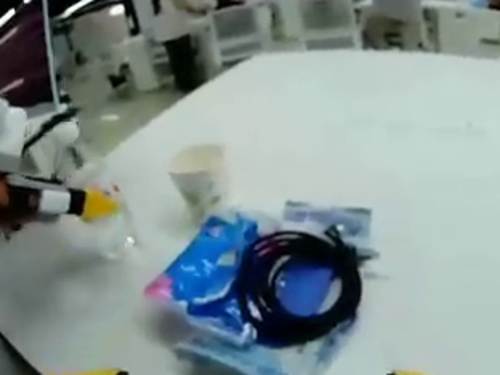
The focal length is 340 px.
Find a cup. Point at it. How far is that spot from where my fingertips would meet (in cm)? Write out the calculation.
Where the fingertips would meet: at (276, 350), depth ≈ 12.8 cm
Cup: at (188, 173), depth ≈ 36.5 cm
Forward = object depth - fingertip depth = 36.5 - 12.8 = 23.7 cm
Right of the fingertips ≈ -7.7 cm
Down from the fingertips ≈ -9.8 cm
Total distance = √(forward² + right² + down²) = √(23.7² + (-7.7)² + (-9.8)²) = 26.8 cm
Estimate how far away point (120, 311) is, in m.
0.33
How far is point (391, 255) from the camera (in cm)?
31.8
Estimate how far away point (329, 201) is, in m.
0.41
